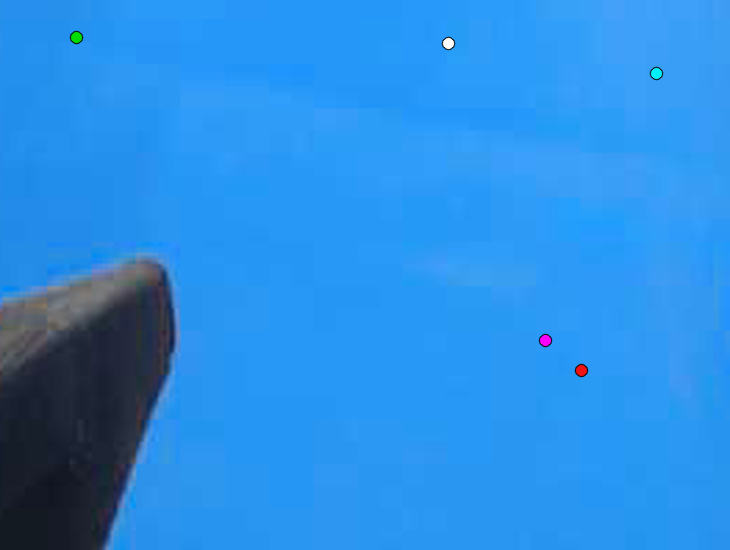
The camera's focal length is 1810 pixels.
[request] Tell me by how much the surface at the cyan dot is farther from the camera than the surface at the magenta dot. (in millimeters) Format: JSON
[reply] {"estimate_mm": 94}
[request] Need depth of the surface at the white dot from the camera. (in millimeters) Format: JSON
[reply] {"estimate_mm": 608}
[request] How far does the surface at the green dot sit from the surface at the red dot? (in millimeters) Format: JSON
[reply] {"estimate_mm": 195}
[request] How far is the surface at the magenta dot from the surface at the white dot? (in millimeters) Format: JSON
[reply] {"estimate_mm": 133}
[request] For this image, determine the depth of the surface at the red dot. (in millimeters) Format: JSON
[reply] {"estimate_mm": 514}
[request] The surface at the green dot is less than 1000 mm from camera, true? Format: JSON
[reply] {"estimate": true}
